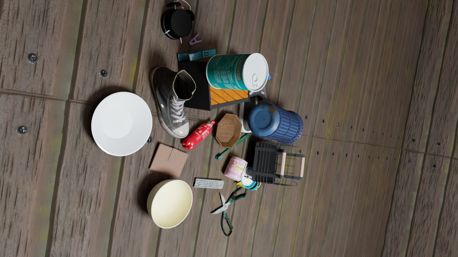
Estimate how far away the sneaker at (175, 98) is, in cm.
97.3
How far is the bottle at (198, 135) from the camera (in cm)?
109.4
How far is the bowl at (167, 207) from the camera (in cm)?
101.6
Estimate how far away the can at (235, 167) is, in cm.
122.3
